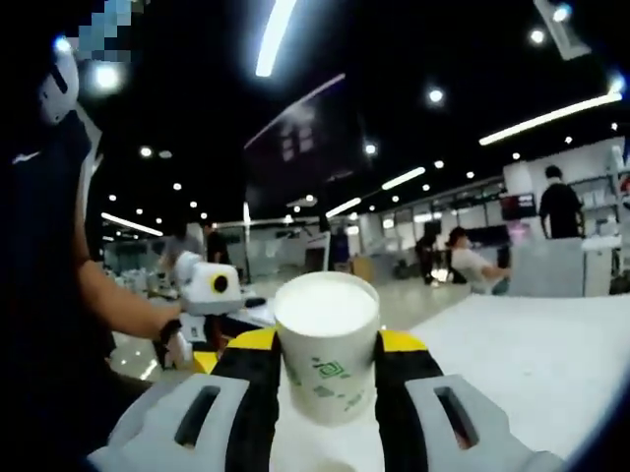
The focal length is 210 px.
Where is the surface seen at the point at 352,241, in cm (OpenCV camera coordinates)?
(79.4, 6.3, 577.3)

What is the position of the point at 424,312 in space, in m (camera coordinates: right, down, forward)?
(1.580, 1.152, 2.876)

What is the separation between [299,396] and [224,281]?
182 mm

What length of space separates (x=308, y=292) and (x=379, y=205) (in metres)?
5.91

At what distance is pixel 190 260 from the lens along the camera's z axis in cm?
23.1

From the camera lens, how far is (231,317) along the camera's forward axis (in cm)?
23.8

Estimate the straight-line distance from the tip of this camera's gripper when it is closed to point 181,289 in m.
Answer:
0.21

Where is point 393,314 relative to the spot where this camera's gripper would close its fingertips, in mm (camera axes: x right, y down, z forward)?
(1100, 1157, 2962)

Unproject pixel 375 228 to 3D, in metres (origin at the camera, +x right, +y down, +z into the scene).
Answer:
(1.414, -0.292, 5.653)

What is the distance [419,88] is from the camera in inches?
74.02

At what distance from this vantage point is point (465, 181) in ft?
15.05

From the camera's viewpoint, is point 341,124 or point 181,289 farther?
point 341,124

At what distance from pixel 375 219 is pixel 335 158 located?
17.548ft

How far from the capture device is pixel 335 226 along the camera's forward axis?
6.03 m

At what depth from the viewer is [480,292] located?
1.70 m

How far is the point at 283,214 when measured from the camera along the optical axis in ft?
21.36

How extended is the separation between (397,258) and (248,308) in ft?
16.79

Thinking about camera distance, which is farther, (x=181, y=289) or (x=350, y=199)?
(x=350, y=199)

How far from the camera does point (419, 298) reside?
11.847 ft

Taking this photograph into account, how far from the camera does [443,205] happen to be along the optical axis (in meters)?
5.07

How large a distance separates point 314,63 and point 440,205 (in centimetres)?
494.6

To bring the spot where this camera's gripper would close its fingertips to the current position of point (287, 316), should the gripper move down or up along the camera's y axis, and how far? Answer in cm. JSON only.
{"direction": "up", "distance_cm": 2.1}

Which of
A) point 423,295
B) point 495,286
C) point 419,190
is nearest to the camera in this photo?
point 495,286

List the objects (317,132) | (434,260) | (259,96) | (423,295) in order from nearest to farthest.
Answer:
1. (317,132)
2. (259,96)
3. (423,295)
4. (434,260)

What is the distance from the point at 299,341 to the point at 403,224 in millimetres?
5772

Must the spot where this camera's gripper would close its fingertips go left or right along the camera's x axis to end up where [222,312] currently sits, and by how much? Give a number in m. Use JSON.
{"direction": "left", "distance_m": 0.141}

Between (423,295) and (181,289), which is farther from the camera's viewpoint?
(423,295)
